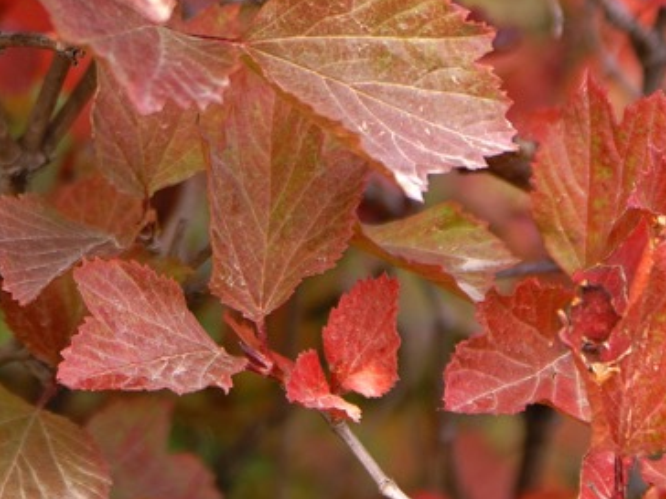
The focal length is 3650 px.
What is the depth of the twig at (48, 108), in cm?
79.0
